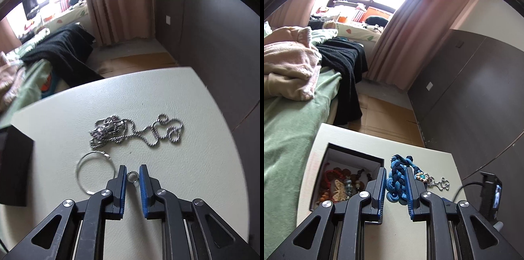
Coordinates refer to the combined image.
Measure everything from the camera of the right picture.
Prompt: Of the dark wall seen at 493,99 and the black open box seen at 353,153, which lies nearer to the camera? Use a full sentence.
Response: The nearer to the camera, of the dark wall seen at 493,99 and the black open box seen at 353,153, is the black open box.

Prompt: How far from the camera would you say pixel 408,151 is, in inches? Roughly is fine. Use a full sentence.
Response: The depth of pixel 408,151 is 13in.

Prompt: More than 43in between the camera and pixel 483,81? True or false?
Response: False.

